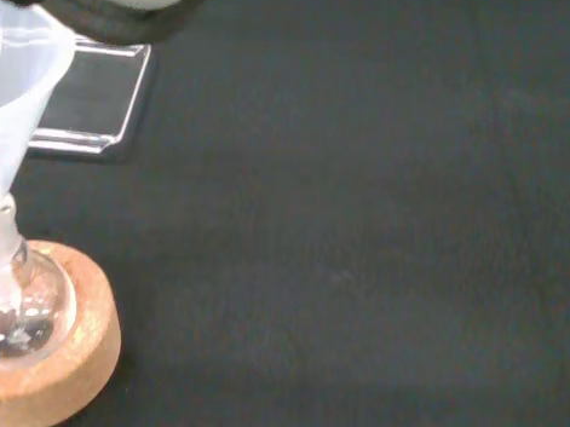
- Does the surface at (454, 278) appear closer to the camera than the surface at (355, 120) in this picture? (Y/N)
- Y
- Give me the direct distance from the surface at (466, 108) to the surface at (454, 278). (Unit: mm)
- ~136 mm
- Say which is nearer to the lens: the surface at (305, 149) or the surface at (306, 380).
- The surface at (306, 380)
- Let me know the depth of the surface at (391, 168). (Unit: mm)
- ~419 mm
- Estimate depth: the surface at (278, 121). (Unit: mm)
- ~442 mm
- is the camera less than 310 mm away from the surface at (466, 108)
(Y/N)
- N
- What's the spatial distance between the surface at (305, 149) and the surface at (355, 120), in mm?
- ~41 mm
